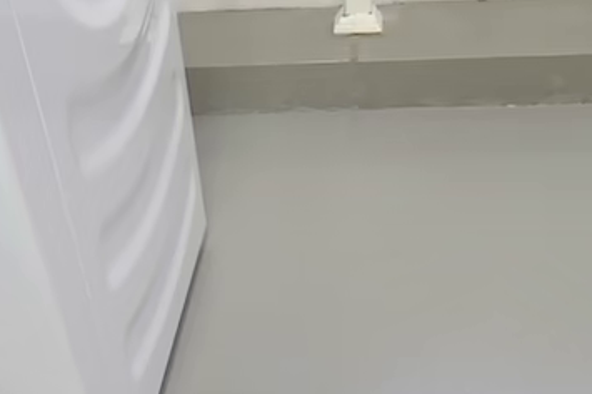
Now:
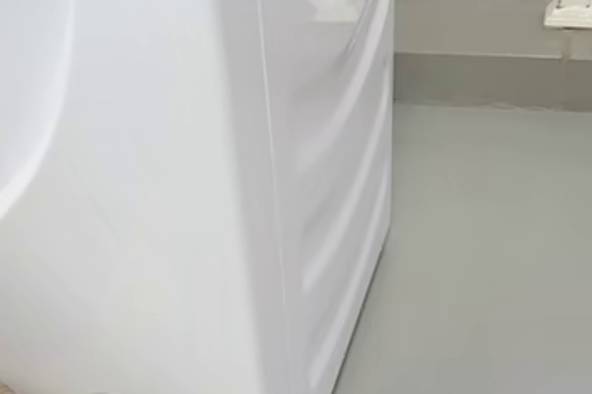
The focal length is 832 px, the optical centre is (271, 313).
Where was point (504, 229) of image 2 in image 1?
[312, 220]
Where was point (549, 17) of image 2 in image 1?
[337, 25]
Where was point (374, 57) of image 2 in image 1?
[160, 71]
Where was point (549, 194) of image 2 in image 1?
[352, 184]
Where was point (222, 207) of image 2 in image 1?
[6, 212]
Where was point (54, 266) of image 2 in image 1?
out of view
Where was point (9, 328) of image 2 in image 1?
out of view
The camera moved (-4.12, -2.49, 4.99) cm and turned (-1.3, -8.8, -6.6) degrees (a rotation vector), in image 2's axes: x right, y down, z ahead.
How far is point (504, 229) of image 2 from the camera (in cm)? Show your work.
In image 1: (312, 220)
Lens distortion: small
With the camera's turn undone = (312, 220) rotated by (1.3, 8.8, 6.6) degrees = (454, 212)
Disparity in x = 454 - 504 = -50 px
Pixels from centre = 454 - 271 = 183 px
Depth = (focal length × move right - pixels from centre × move ahead) / disparity = (832 × (-4.12) - 183 × 4.99) / (-50) = (-3427.84 - 913.17) / (-50) = -4341.01 / (-50) = 86.8 cm
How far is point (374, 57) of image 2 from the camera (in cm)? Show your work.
In image 1: (160, 71)
Lens distortion: small
With the camera's turn undone = (160, 71) rotated by (1.3, 8.8, 6.6) degrees = (317, 48)
Disparity in x = 317 - 374 = -57 px
Pixels from centre = 317 - 271 = 46 px
Depth = (focal length × move right - pixels from centre × move ahead) / disparity = (832 × (-4.12) - 46 × 4.99) / (-57) = (-3427.84 - 229.54) / (-57) = -3657.38 / (-57) = 64.2 cm
